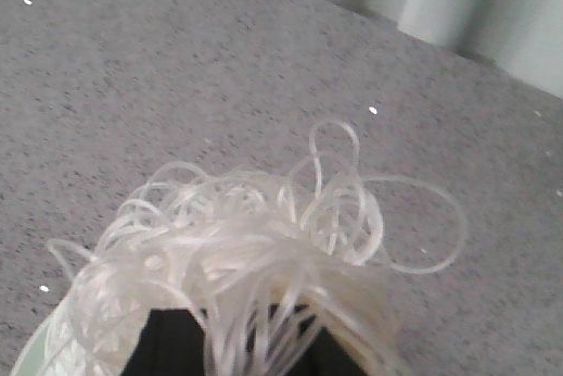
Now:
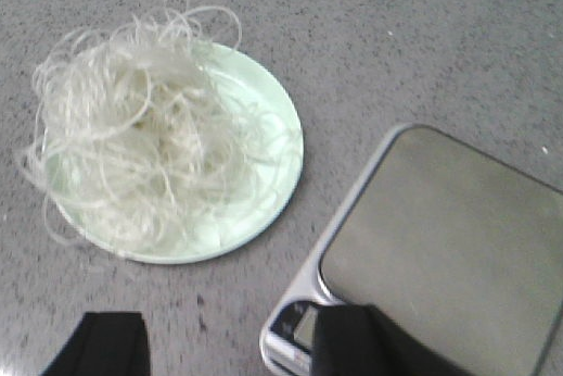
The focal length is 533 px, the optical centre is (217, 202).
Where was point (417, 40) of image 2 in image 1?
[458, 262]
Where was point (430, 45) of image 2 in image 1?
[475, 269]
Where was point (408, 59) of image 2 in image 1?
[449, 287]
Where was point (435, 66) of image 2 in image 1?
[484, 299]
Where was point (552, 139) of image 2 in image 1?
out of view
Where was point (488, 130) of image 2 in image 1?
out of view
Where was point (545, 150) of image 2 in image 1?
out of view
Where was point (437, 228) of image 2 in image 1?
out of view
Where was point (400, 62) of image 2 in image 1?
[440, 292]
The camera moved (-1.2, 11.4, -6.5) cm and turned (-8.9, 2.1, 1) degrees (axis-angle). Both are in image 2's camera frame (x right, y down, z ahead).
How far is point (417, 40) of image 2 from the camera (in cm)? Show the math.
In image 1: (458, 262)
Lens distortion: small
With the camera's turn undone = (458, 262) rotated by (8.9, -2.1, -1) degrees = (434, 175)
Disparity in y = 175 - 40 = 135 px
Pixels from centre = 175 - 202 = -27 px
Depth = (focal length * move down - pixels from centre * move ahead) / disparity = (533 * 11.4 - (-27) * (-6.5)) / 135 = (6076.2 - 175.5) / 135 = 5900.7 / 135 = 43.7 cm
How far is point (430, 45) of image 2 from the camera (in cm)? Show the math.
In image 1: (475, 269)
Lens distortion: small
With the camera's turn undone = (475, 269) rotated by (8.9, -2.1, -1) degrees = (450, 181)
Disparity in y = 181 - 45 = 136 px
Pixels from centre = 181 - 202 = -21 px
Depth = (focal length * move down - pixels from centre * move ahead) / disparity = (533 * 11.4 - (-21) * (-6.5)) / 136 = (6076.2 - 136.5) / 136 = 5939.7 / 136 = 43.7 cm
